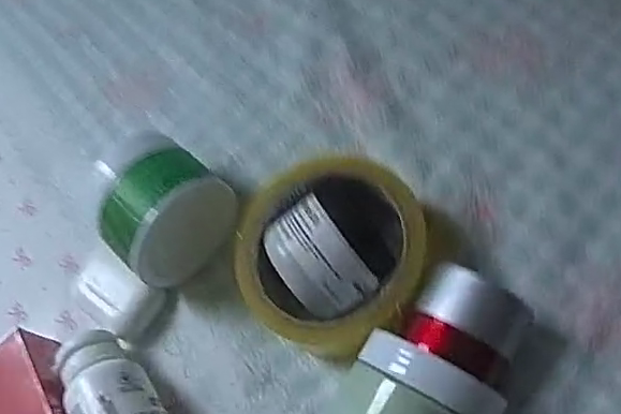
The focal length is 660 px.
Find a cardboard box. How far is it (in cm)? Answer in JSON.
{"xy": [16, 375], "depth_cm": 33.3}
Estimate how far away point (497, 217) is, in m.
0.336
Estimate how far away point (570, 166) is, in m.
0.335
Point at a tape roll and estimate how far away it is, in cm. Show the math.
Position in the image: (333, 337)
Endpoints: (287, 339), (375, 163)
Size in pixels = √((375 − 287)² + (339 − 163)²) = 197 px
Physical size ≈ 9.6 cm
Distance from the camera = focal length × physical size / size in pixels = 660 × 9.6 / 197 = 32.2 cm
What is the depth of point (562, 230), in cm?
32.4
